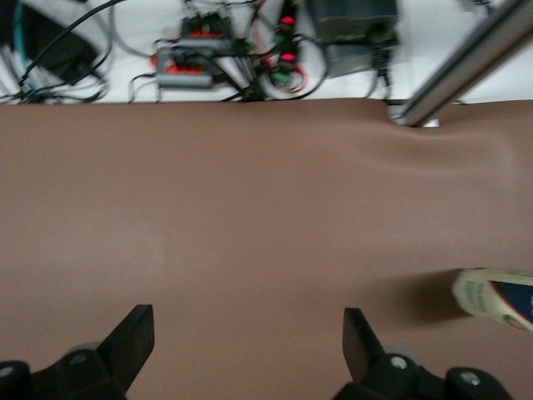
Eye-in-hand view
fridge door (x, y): Not in view
